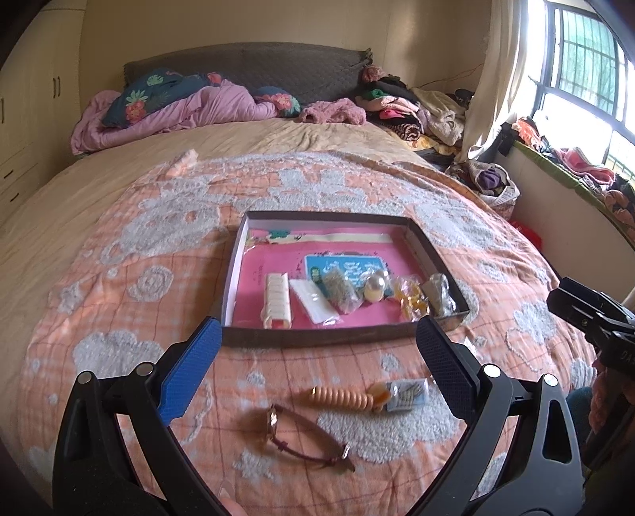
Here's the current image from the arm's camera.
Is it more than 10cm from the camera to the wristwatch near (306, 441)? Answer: Yes.
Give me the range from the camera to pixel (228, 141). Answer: ~88.6cm.
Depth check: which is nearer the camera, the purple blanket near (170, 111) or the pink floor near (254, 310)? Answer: The pink floor.
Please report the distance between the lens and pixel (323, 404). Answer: ~20.7cm.
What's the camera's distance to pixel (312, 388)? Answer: ~21.7cm.
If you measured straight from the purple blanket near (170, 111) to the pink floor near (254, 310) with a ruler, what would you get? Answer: ~134.9cm.
